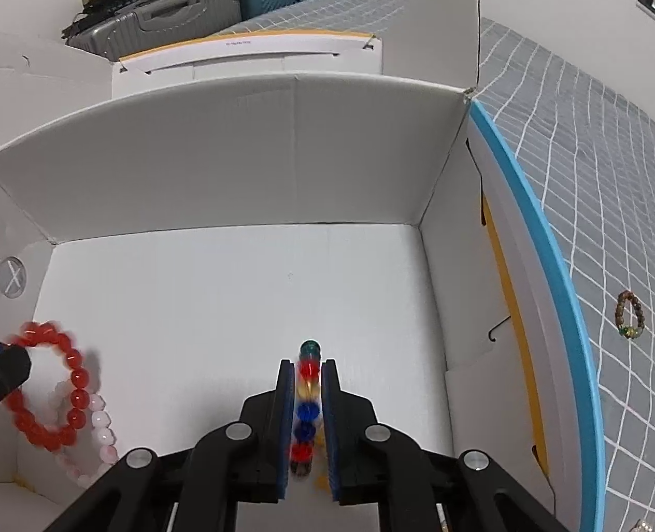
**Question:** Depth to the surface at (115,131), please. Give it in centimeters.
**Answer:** 14.4

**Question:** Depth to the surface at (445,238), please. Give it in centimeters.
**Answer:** 19.2

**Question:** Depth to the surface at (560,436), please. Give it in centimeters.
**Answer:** 7.8

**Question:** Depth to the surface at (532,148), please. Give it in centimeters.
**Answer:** 37.5

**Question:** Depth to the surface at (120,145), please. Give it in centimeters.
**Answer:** 15.3

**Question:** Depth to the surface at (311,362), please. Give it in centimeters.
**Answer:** 12.4

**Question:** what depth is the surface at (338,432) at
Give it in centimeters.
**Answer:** 7.9

